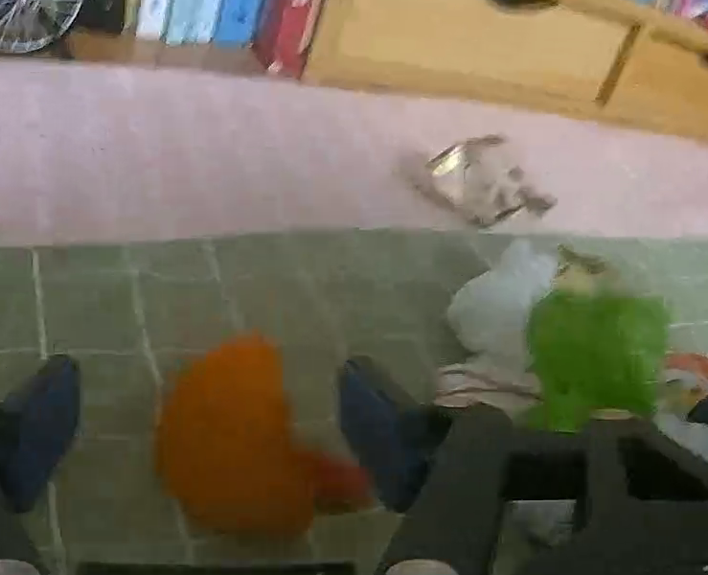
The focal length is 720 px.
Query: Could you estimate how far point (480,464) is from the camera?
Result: Depth: 8.6 cm.
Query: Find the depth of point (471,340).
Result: 23.6 cm or so.
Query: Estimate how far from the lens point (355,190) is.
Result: The depth is 30.2 cm.
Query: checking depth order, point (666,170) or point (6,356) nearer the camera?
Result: It's point (6,356).
